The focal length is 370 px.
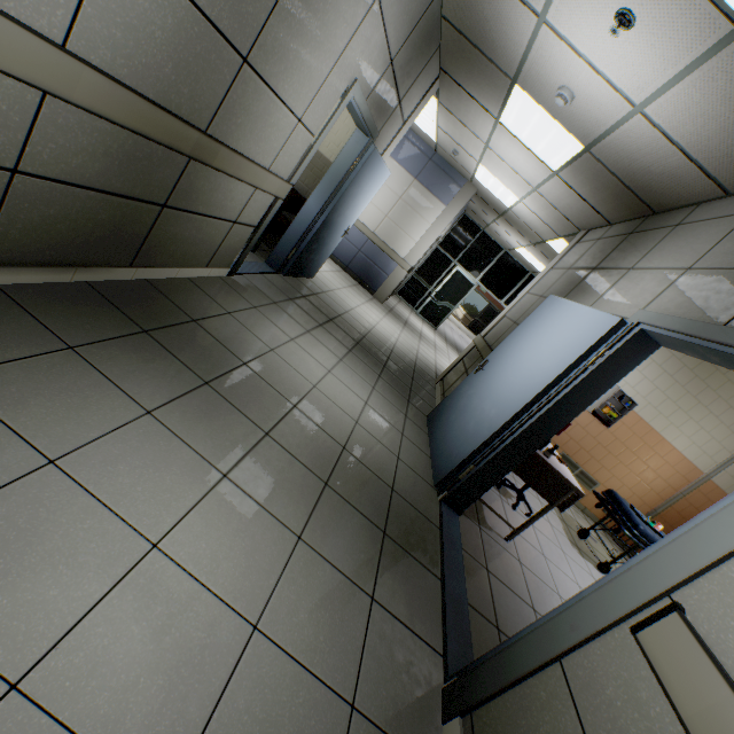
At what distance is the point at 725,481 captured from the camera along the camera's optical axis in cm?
609

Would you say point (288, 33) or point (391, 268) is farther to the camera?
point (391, 268)

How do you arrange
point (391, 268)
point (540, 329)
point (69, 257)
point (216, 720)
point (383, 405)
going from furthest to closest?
1. point (391, 268)
2. point (383, 405)
3. point (540, 329)
4. point (69, 257)
5. point (216, 720)

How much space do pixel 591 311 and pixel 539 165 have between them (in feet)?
9.25

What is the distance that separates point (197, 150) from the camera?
2.25 m

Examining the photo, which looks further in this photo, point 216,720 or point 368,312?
point 368,312

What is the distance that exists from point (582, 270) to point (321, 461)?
3988 mm

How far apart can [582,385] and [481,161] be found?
17.3 ft

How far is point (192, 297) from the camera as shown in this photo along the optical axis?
304 cm

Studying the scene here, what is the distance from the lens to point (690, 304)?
234 centimetres

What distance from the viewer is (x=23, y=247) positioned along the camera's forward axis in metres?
1.83

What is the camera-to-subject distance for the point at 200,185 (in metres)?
2.57

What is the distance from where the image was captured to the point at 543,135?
416 centimetres

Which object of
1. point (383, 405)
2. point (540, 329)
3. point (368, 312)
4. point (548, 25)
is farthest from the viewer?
point (368, 312)

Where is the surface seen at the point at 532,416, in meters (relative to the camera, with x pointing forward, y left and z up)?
(2.96, -1.33, -0.40)

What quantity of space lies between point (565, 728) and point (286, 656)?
3.36 feet

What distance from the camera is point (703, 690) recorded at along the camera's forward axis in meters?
1.02

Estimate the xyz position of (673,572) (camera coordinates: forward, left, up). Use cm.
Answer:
(132, -110, -74)

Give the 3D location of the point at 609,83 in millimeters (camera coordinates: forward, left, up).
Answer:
(2818, -1863, 2180)

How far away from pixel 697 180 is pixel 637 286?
3.05 ft

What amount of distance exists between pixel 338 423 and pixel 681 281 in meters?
2.74

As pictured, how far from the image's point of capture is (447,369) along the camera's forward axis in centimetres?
643

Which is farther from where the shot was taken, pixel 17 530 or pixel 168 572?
pixel 168 572
